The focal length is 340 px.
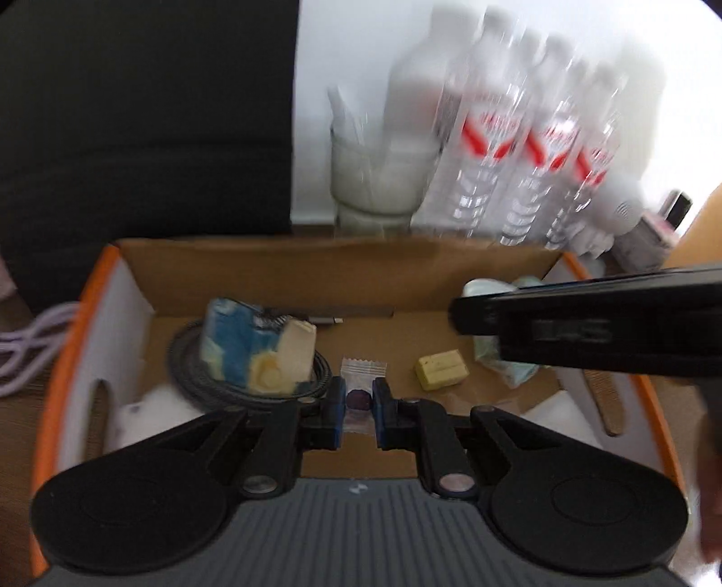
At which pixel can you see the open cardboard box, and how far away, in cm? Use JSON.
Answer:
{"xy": [289, 276], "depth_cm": 20.0}

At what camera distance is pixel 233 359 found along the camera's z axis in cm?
15.7

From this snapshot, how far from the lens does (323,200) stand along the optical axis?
0.278 m

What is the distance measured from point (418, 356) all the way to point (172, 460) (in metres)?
0.182

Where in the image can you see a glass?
(375,181)

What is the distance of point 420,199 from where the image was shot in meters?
0.251

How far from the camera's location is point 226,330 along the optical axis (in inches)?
6.38

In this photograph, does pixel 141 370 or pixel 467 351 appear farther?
pixel 467 351

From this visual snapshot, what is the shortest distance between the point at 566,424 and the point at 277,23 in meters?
0.246

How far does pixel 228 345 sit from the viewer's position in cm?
15.9

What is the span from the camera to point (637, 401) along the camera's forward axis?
5.96 inches

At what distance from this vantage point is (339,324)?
0.230 meters

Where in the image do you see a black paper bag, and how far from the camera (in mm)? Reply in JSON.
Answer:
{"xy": [145, 113], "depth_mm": 119}

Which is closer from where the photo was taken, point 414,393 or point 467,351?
point 414,393

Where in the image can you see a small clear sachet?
(362, 373)

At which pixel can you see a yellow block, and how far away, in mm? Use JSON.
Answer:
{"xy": [442, 375], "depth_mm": 204}

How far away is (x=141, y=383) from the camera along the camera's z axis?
0.178 meters

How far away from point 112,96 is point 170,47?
0.040 meters

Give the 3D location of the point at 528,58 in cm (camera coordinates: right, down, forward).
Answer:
(13.4, -19.4, 19.1)

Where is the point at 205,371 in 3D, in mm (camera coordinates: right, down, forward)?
(-74, 33, 148)

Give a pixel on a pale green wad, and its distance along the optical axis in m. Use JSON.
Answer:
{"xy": [516, 373], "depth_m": 0.197}

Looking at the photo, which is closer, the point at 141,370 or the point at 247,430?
the point at 247,430

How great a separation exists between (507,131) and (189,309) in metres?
0.261
